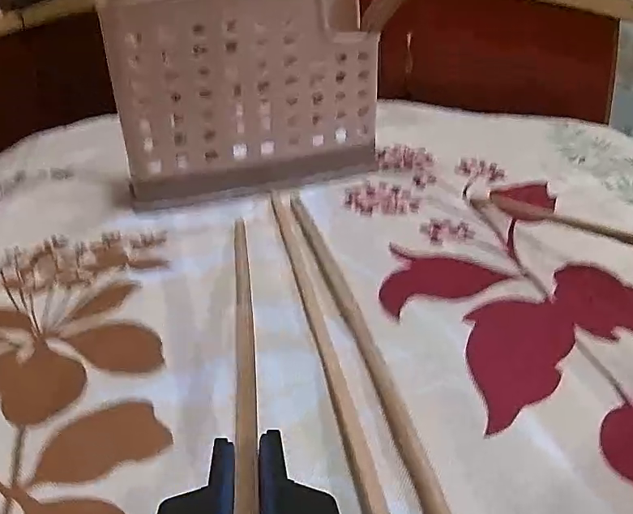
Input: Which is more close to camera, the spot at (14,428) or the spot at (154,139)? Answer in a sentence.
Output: Comparing the spot at (14,428) and the spot at (154,139), the smaller distance from the camera belongs to the spot at (14,428).
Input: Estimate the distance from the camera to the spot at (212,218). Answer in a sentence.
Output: From where the picture was taken, the spot at (212,218) is about 12.3 inches away.
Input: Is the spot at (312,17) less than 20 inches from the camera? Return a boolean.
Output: true
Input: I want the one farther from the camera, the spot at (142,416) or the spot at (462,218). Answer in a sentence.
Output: Ranking the spot at (142,416) and the spot at (462,218) by depth, the farther comes out as the spot at (462,218).
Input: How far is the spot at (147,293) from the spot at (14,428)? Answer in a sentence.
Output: As the crow flies, the spot at (147,293) to the spot at (14,428) is 3.9 inches.
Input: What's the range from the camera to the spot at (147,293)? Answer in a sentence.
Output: The spot at (147,293) is at a depth of 9.6 inches.
